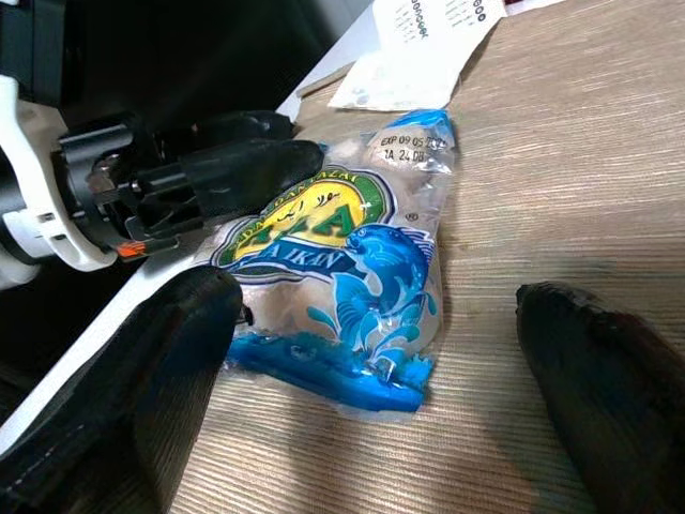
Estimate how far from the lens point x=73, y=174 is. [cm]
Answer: approx. 16.5 cm
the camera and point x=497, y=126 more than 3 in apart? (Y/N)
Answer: Y
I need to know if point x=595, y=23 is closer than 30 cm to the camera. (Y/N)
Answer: Y
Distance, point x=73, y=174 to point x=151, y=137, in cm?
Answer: approx. 4.1 cm
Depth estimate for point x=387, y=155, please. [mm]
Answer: approx. 158 mm
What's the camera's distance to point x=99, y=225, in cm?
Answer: approx. 17.1 cm
